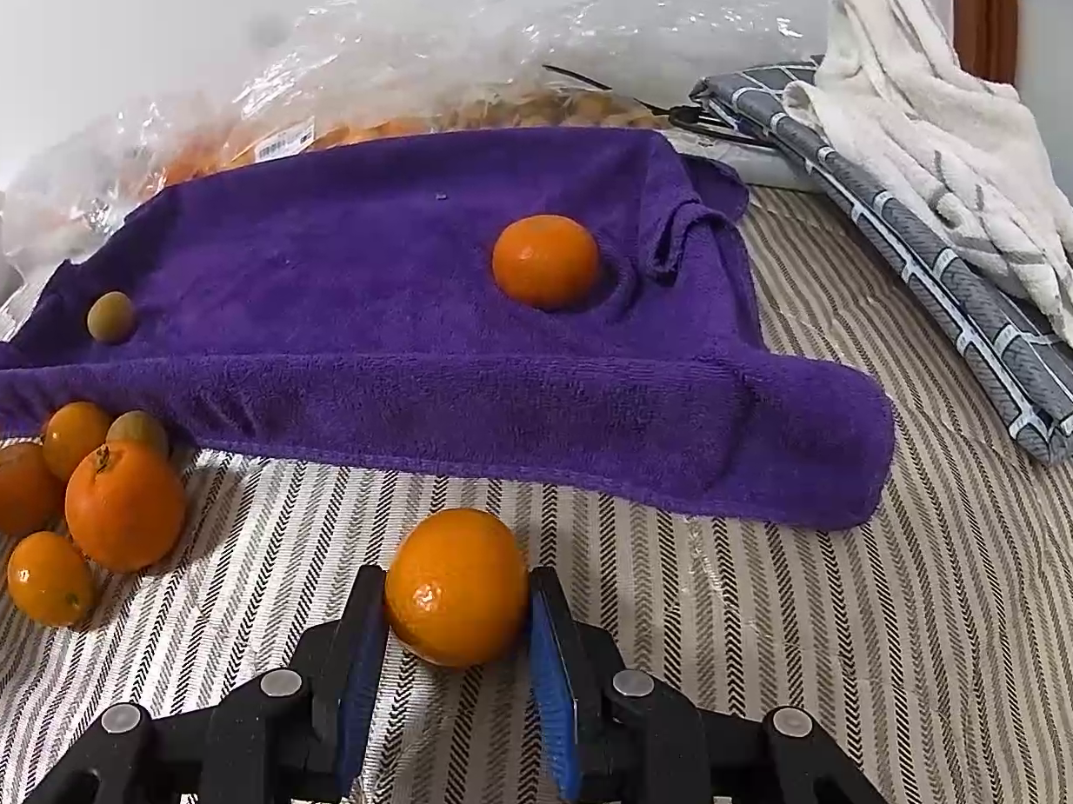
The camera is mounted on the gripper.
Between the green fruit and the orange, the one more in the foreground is the orange.
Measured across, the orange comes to 4.1 cm.
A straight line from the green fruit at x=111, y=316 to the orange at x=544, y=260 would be 21.6 cm long.
